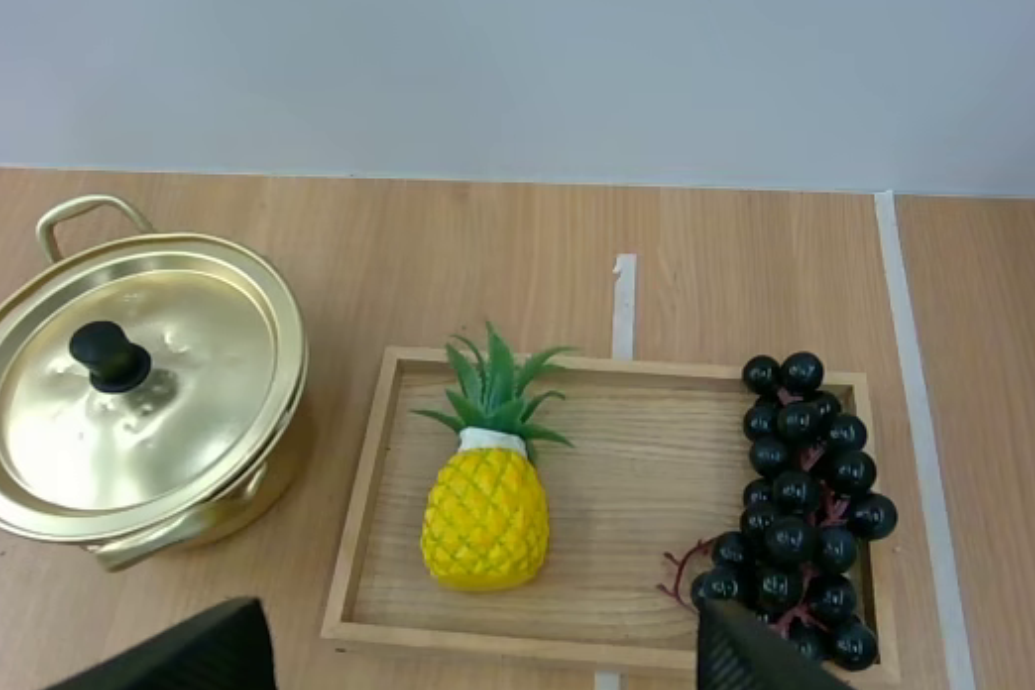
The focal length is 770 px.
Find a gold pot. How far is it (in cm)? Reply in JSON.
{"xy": [121, 405], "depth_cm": 35.1}
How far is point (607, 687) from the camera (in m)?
0.361
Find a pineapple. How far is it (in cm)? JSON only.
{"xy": [482, 544], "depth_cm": 32.8}
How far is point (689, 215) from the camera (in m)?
0.491
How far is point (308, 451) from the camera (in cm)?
42.1
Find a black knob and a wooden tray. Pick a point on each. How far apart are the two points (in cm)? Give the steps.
Black knob: at (117, 365), depth ≈ 34.5 cm
Wooden tray: at (655, 474), depth ≈ 40.1 cm
Gap in the image plane ≈ 25.4 cm
Depth gap = 40.1 − 34.5 = 5.6 cm
Straight-line distance = √(gap in the image plane² + depth gap²) = √(25.4² + 5.6²) = 26.0 cm
